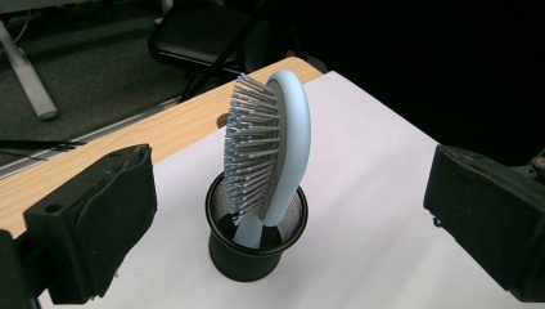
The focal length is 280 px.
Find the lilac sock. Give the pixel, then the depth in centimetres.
There isn't a lilac sock in this view.
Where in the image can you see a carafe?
I can't spot any carafe.
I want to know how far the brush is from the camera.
roughly 13.8 cm
